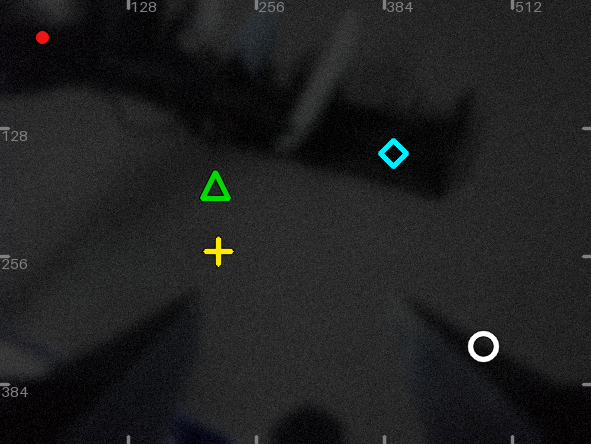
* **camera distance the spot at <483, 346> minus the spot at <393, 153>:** -0.447 m
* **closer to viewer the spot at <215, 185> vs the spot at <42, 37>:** the spot at <42, 37>
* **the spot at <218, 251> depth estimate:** 0.551 m
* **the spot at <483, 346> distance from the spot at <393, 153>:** 0.469 m
